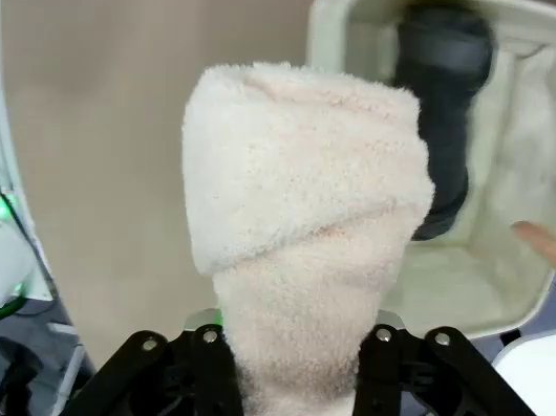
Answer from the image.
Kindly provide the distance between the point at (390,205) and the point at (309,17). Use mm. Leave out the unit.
253
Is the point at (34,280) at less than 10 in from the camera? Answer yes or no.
No.
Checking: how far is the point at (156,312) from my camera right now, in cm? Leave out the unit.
45.5
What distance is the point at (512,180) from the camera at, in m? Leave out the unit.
0.335
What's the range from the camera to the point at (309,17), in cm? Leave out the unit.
29.1
